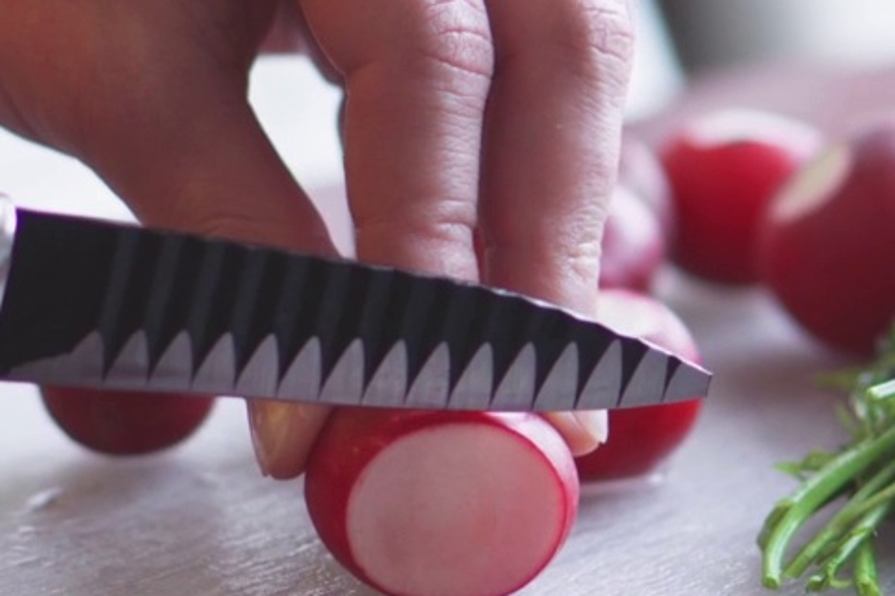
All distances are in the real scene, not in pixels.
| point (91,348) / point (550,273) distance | 2.8 inches. |
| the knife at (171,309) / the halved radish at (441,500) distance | 1.9 inches. |
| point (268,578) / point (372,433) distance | 1.3 inches. |
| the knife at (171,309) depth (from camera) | 19.1 inches. |
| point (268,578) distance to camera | 20.6 inches. |
